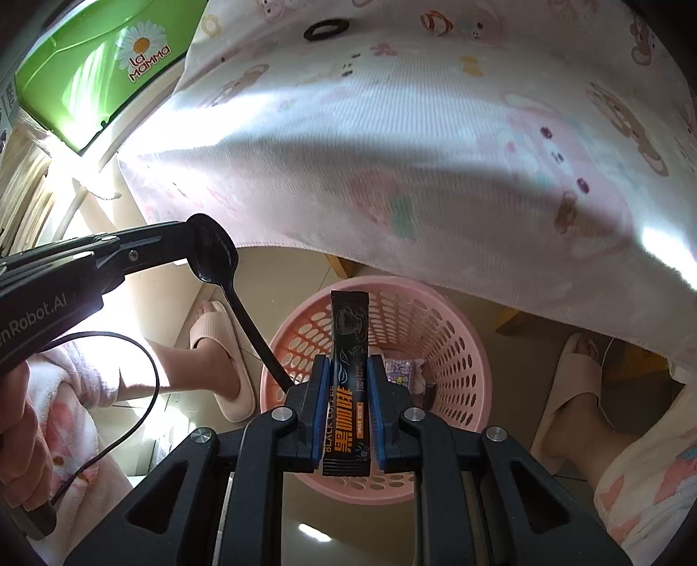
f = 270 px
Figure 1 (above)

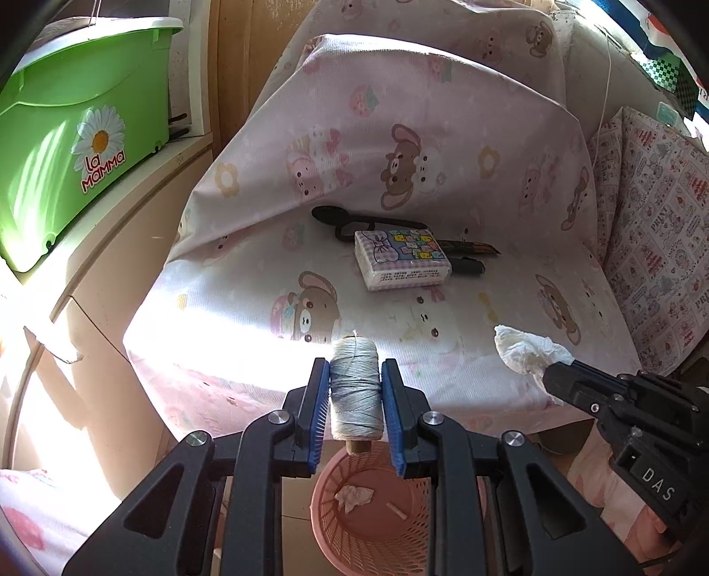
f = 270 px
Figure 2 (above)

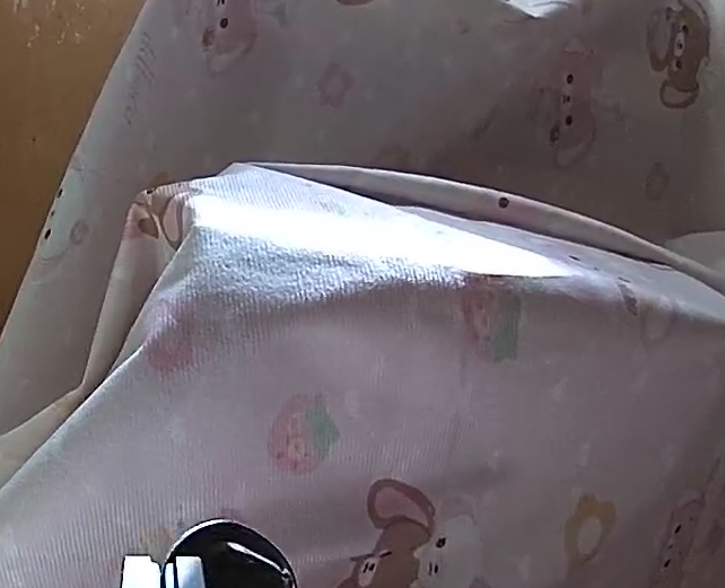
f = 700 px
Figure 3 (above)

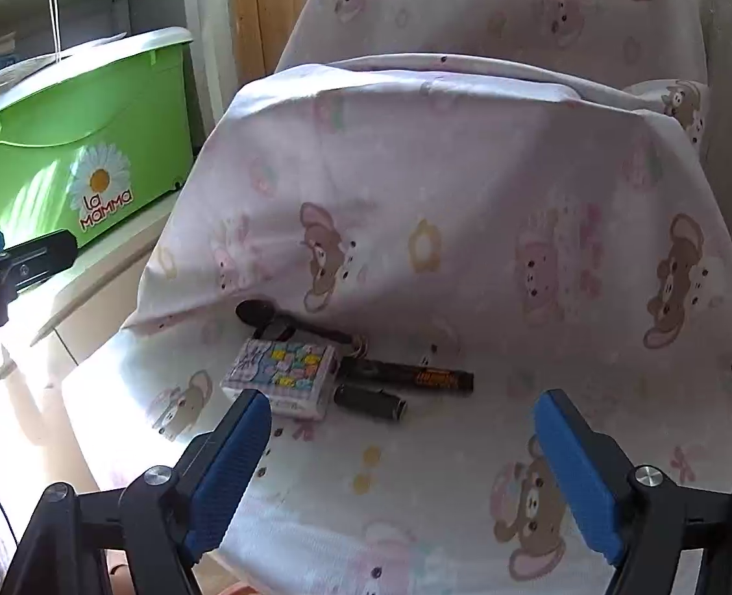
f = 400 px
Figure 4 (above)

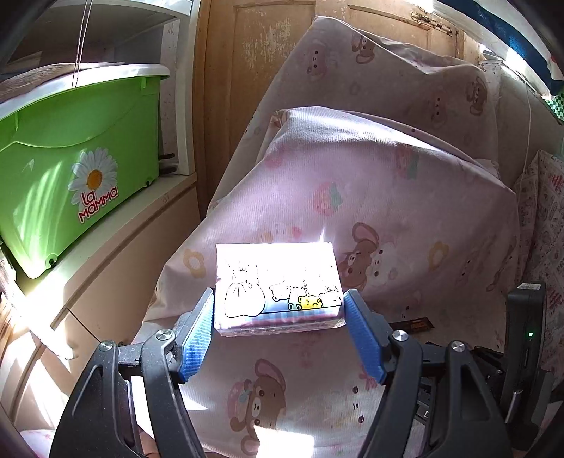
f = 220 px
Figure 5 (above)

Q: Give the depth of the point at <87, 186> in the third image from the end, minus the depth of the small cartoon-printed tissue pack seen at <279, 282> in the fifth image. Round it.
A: 23 cm
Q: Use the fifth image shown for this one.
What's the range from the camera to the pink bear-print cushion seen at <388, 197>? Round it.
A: about 18 cm
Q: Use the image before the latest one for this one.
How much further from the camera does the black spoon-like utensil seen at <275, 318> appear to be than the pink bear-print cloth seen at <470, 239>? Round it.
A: about 10 cm
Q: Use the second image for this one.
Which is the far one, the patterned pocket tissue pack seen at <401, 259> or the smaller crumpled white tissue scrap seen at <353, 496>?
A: the smaller crumpled white tissue scrap
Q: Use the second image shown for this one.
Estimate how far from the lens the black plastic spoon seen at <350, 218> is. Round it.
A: about 27 cm
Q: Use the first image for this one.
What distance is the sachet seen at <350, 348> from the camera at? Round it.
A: about 13 cm
